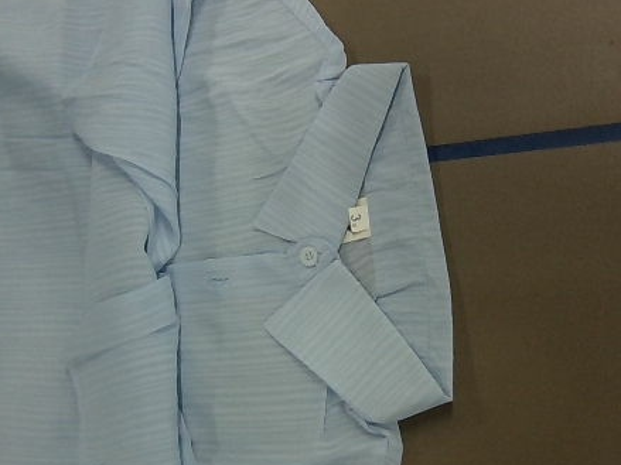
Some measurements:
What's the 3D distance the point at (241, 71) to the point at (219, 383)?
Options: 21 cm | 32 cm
21 cm
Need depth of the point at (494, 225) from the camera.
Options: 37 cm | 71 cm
37 cm
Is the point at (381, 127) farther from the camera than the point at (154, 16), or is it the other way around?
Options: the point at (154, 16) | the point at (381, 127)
the point at (154, 16)
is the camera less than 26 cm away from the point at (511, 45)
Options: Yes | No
No
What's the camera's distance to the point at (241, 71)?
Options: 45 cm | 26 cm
45 cm
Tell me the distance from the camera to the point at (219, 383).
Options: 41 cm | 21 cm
41 cm
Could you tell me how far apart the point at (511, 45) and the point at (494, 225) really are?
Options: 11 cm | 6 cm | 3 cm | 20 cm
11 cm
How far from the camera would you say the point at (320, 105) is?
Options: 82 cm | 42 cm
42 cm
